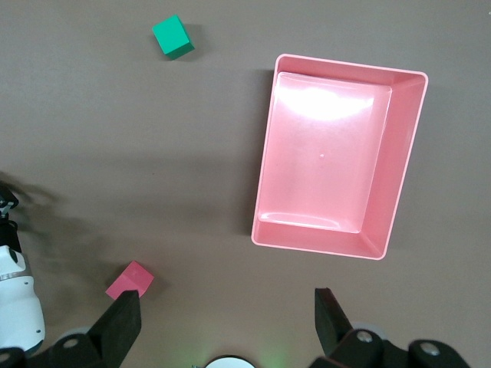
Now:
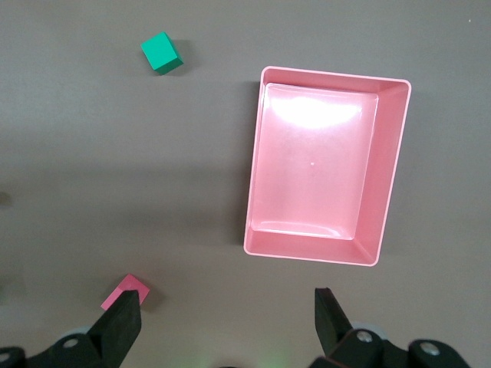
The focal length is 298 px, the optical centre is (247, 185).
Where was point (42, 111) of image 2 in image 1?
[49, 94]
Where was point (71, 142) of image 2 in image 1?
[78, 126]
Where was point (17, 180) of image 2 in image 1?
[22, 163]
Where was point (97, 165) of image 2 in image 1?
[103, 150]
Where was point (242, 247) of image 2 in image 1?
[249, 237]
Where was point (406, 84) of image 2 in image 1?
[423, 77]
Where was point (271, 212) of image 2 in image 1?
[278, 203]
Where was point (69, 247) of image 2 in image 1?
[74, 232]
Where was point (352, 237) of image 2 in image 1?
[359, 230]
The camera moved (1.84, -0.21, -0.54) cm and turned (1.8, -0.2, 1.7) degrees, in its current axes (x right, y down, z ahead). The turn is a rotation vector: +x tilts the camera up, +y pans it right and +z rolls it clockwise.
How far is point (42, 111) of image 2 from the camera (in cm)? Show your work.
In image 1: (49, 94)
Lens distortion: small
With the camera's turn undone = (49, 94) rotated by (-1.8, 0.2, -1.7) degrees = (50, 110)
Shift in x = 50 - 42 = 8 px, too small to triangulate
Depth by eye ≈ 59.2 cm
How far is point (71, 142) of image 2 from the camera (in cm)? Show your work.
In image 1: (78, 126)
Lens distortion: small
With the camera's turn undone = (78, 126) rotated by (-1.8, 0.2, -1.7) degrees = (79, 141)
Shift in x = 79 - 71 = 8 px, too small to triangulate
Depth by eye ≈ 60.4 cm
